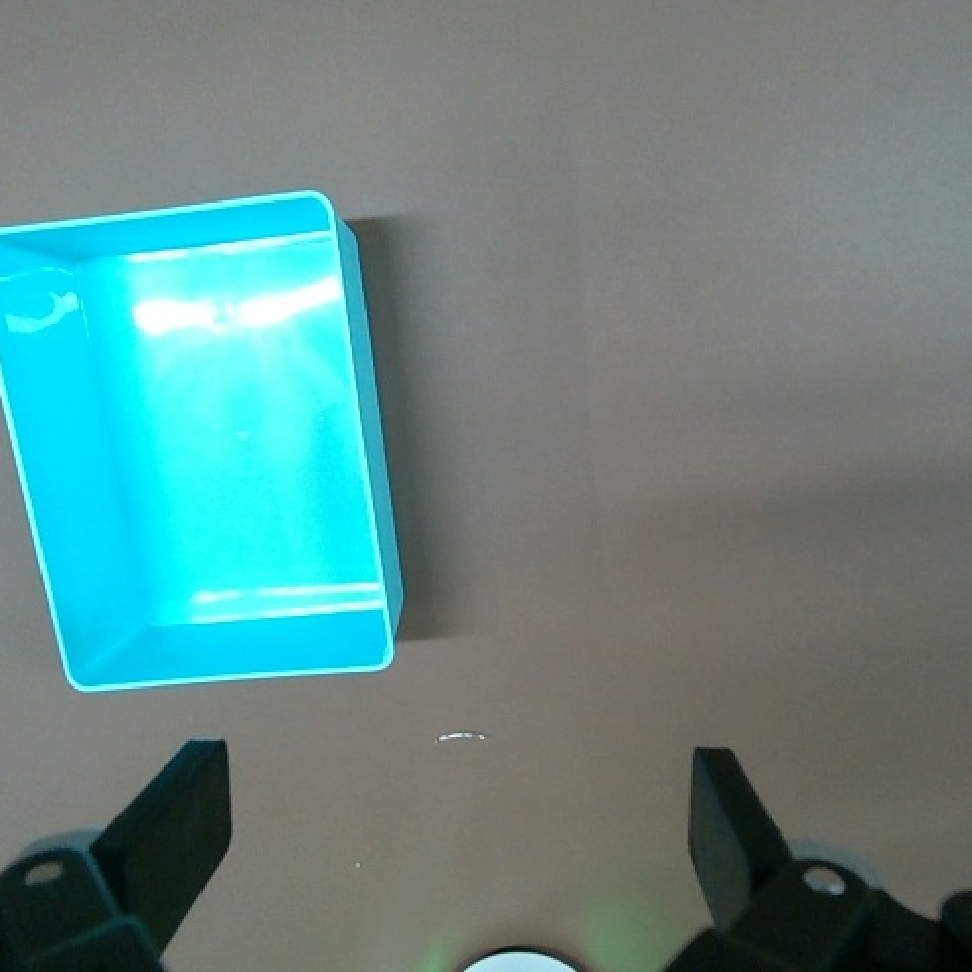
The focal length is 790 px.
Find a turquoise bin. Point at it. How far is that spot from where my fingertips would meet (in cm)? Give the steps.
Where the fingertips would meet: pixel (461, 791), depth: about 16.4 cm
Turquoise bin: pixel (183, 355), depth: about 61.2 cm
Forward = object depth - fingertip depth = 61.2 - 16.4 = 44.8 cm
Right of the fingertips: about -24.6 cm
Down from the fingertips: about -17.1 cm
Total distance = sqrt(forward^2 + right^2 + down^2) = sqrt(44.8^2 + (-24.6)^2 + (-17.1)^2) = 53.9 cm
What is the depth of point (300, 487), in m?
0.630
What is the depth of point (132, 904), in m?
0.116
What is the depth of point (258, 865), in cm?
70.2
